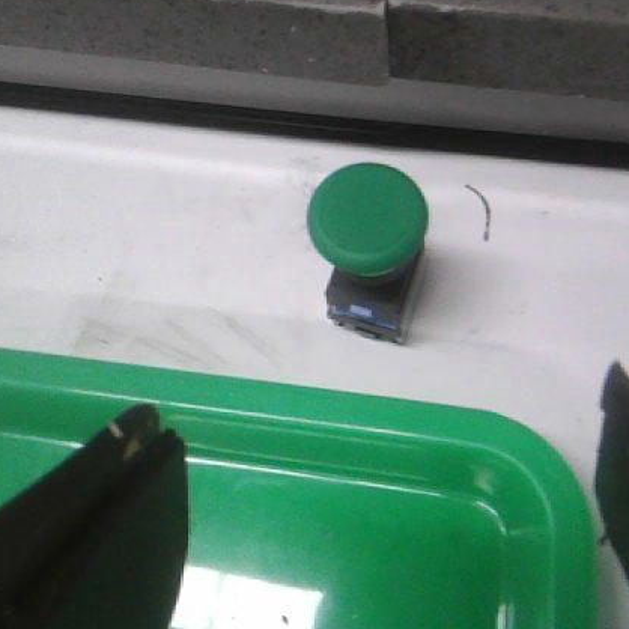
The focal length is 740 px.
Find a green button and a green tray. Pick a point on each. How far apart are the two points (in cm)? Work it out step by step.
Green button: pixel (367, 208), depth ~ 23.0 cm
Green tray: pixel (348, 509), depth ~ 26.0 cm
Gap across the image ~ 10.4 cm
Depth gap = 26.0 - 23.0 = 3.0 cm
Total distance = sqrt(gap across the image**2 + depth gap**2) = sqrt(10.4**2 + 3.0**2) = 10.8 cm
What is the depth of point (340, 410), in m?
0.244
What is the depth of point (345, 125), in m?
0.331
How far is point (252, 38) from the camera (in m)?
0.264
